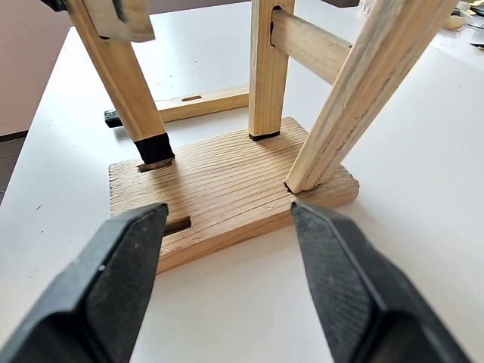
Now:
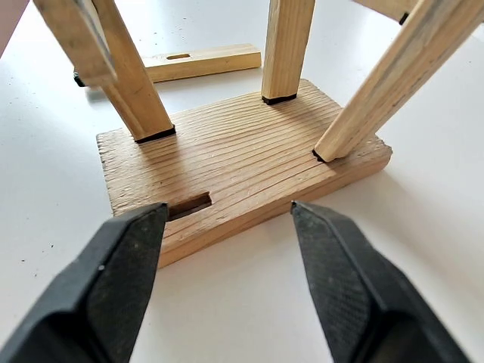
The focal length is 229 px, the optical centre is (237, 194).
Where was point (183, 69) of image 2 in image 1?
[195, 109]
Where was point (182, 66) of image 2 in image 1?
[194, 106]
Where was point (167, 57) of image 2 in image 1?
[182, 100]
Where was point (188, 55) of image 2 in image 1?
[200, 96]
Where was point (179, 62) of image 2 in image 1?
[192, 103]
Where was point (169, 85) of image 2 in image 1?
[185, 123]
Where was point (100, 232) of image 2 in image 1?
on the gripper
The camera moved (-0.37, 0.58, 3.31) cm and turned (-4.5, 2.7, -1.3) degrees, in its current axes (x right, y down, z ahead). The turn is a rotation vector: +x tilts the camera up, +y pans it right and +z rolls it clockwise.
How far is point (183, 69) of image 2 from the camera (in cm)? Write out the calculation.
Match in image 1: (195, 109)
Lens distortion: small
Without the rotation = (195, 109) rotated by (4.5, -2.7, 1.3) degrees = (184, 86)
Disparity in y = 86 − 69 = 17 px
Pixels from centre = 86 − 194 = -108 px
Depth = (focal length × move down − pixels from centre × move ahead) / disparity = (229 × 0.58 − (-108) × 3.31) / 17 = (132.82 − (-357.48)) / 17 = 490.3 / 17 = 28.8 cm
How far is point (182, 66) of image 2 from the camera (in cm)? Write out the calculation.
Match in image 1: (194, 106)
Lens distortion: small
Without the rotation = (194, 106) rotated by (4.5, -2.7, 1.3) degrees = (183, 83)
Disparity in y = 83 − 66 = 17 px
Pixels from centre = 83 − 194 = -111 px
Depth = (focal length × move down − pixels from centre × move ahead) / disparity = (229 × 0.58 − (-111) × 3.31) / 17 = (132.82 − (-367.41)) / 17 = 500.23 / 17 = 29.4 cm
